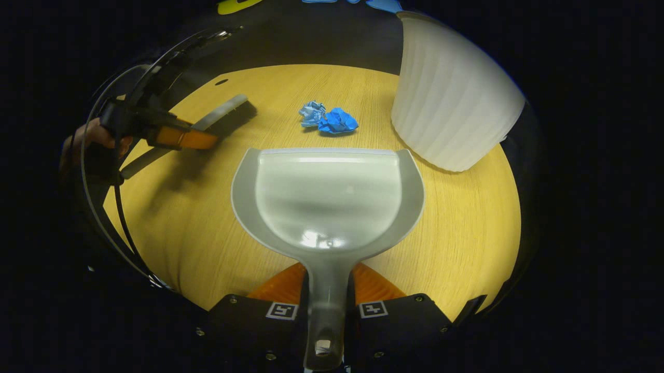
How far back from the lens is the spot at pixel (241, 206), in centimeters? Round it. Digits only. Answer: 14
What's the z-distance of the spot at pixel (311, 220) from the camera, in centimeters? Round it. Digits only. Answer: 16
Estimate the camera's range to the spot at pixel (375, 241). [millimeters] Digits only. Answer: 147
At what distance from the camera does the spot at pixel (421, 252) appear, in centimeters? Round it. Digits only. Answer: 17
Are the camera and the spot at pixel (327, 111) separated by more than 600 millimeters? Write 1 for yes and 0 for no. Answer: 0
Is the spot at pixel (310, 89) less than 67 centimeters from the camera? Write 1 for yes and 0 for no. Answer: 1
